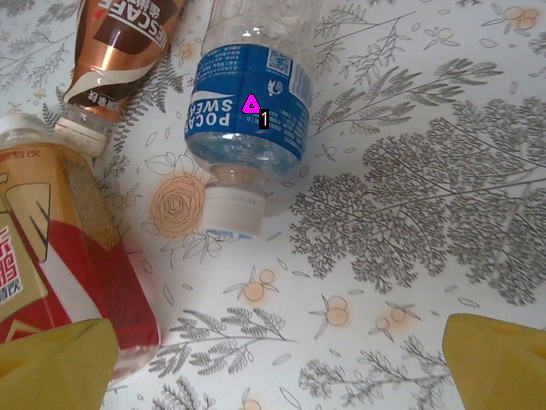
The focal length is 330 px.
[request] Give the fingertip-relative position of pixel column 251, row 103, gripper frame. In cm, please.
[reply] left: 1.1 / up: 4.9 / forward: 8.6
